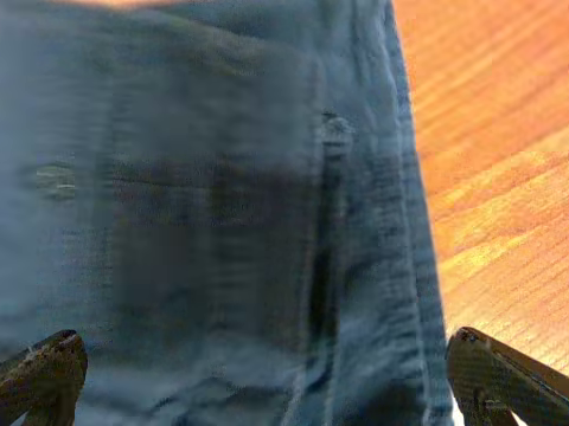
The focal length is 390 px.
Tell me how far into the scene pixel [320, 152] sits, measured from the camera.
a) 19.7 centimeters
b) 32.5 centimeters

a)

Report the depth difference of pixel [384, 55] with respect to pixel [519, 398].
a) 13.5 centimeters
b) 7.3 centimeters

a)

What depth would a depth sensor at the camera report for pixel [376, 218]?
a) 35.5 centimeters
b) 19.1 centimeters

b)

distance from camera to pixel [466, 144]?
a) 19.4 centimeters
b) 11.5 centimeters
c) 6.8 centimeters

a)

